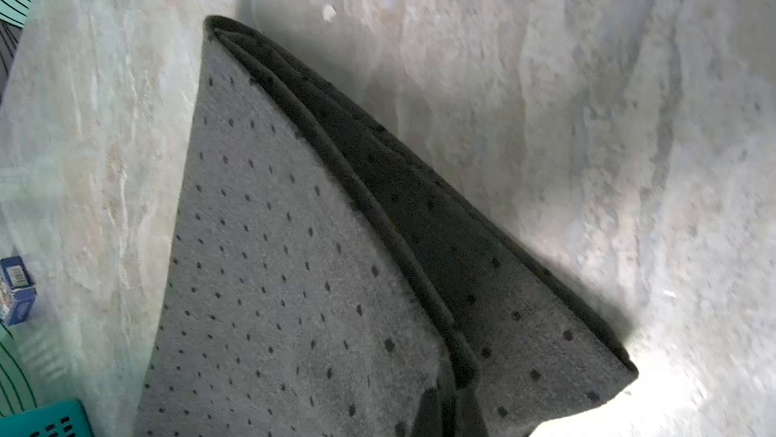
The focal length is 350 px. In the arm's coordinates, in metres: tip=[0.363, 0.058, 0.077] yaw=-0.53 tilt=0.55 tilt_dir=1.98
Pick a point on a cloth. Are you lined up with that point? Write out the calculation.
Cloth: pixel (293, 313)
Going straight down, the gripper lands at: (507, 312)
Error right in the picture: about -0.122 m
Error up in the picture: about -0.022 m
Picture right, in the arm's axes = (cos(yaw), sin(yaw)) = (cos(-0.53), sin(-0.53)) = (0.863, -0.506)
Picture up, in the arm's axes = (-sin(yaw), cos(yaw)) = (0.506, 0.863)
Move = error right * picture right + error up * picture up = -0.122 * (0.863, -0.506) + (-0.022) * (0.506, 0.863) = (-0.116, 0.043) m
New position = tip + move = (0.363, 0.058) + (-0.116, 0.043) = (0.247, 0.101) m
Distance to move = sqrt((-0.116)^2 + 0.043^2) = 0.124 m
Lined up (within 0.02 m)? 0.124 >= 0.02, so no
